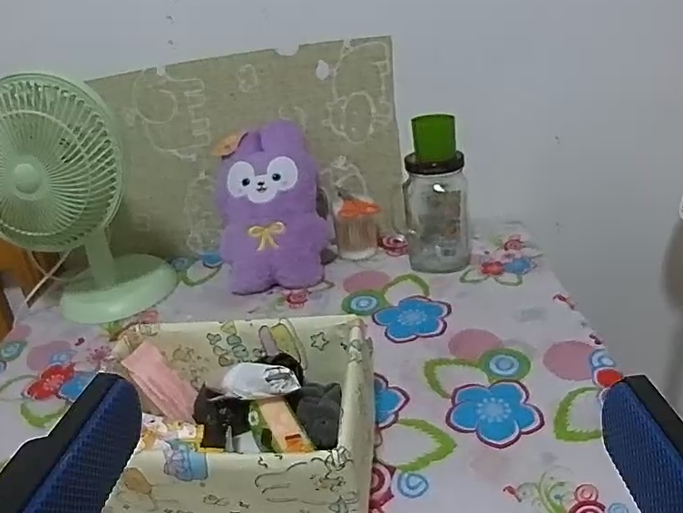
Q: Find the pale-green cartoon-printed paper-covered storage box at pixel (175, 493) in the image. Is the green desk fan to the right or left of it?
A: left
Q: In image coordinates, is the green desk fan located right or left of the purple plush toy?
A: left
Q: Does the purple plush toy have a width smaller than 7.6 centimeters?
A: no
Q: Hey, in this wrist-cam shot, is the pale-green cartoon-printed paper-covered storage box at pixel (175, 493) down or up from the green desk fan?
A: down
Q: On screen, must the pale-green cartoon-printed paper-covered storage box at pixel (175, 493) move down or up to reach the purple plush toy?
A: up
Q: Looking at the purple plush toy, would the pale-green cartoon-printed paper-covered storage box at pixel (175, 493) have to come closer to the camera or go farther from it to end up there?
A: farther
